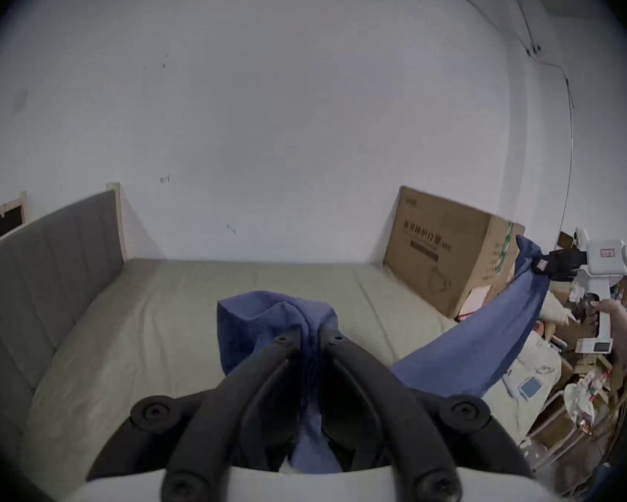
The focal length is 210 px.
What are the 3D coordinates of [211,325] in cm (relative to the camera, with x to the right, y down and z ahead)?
(-32.0, 23.9, 59.7)

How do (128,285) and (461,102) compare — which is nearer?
(128,285)

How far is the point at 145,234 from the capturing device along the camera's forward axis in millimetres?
831

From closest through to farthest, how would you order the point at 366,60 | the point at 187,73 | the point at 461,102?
the point at 187,73 < the point at 366,60 < the point at 461,102

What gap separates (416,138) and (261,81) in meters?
0.913

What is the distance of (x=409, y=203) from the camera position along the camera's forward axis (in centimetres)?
111.2

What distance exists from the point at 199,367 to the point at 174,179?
78.8 centimetres

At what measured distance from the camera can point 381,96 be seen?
89.8 cm

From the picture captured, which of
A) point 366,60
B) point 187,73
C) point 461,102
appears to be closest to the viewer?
point 187,73

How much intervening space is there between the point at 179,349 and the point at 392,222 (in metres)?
1.232

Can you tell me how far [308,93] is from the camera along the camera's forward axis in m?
0.808

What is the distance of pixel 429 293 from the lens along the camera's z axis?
95.9 centimetres

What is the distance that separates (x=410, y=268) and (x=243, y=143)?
1058 millimetres

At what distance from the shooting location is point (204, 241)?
0.946 metres

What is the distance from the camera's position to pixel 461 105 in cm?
101.9

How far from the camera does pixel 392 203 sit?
1189 millimetres

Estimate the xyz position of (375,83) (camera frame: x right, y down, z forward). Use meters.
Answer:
(0.336, -0.877, 0.859)

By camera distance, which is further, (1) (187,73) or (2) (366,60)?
(2) (366,60)

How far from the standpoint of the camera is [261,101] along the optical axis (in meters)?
0.769

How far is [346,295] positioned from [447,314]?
0.491m

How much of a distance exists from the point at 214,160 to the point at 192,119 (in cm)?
21.8

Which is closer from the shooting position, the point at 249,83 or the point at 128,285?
the point at 128,285

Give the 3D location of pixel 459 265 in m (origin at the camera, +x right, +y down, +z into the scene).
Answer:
(0.647, 0.069, 0.796)
